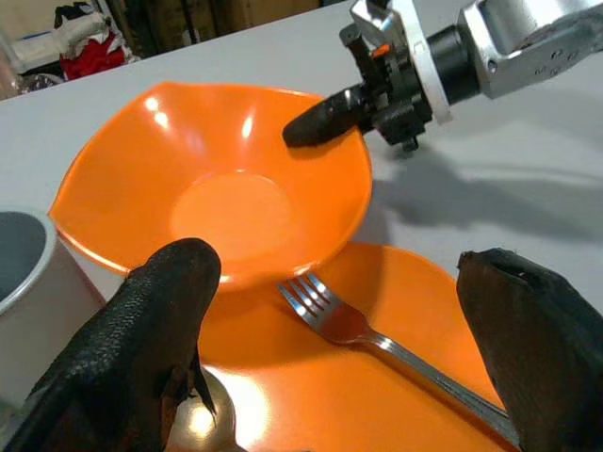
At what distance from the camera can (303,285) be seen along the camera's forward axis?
24.6cm

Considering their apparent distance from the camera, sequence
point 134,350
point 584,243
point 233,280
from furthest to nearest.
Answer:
point 584,243, point 233,280, point 134,350

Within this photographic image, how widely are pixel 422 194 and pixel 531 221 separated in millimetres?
85

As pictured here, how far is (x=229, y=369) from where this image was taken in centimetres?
22.1

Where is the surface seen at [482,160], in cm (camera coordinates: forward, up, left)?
(35.0, 6.2, -16.4)

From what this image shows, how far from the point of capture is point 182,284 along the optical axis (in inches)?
3.06

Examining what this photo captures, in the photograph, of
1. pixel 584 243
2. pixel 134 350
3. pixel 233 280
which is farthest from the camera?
pixel 584 243

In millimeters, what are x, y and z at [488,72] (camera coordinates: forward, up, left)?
(217, 88, -105)

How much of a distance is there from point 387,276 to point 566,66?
16.3 cm

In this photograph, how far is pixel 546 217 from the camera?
0.300 meters

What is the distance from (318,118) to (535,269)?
0.209 metres

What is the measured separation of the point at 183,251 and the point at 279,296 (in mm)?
169

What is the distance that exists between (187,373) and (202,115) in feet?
0.870

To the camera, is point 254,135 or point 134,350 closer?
point 134,350

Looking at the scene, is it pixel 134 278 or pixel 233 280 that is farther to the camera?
pixel 233 280

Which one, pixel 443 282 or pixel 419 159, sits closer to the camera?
pixel 443 282

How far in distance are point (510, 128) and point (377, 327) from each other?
0.268m

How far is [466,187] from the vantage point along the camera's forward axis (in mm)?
326

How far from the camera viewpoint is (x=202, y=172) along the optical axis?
0.314 meters

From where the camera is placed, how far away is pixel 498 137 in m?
0.371

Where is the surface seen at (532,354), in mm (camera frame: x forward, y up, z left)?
(71, -23, -43)

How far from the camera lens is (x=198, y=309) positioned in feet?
0.281

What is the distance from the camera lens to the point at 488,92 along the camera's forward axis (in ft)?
0.769
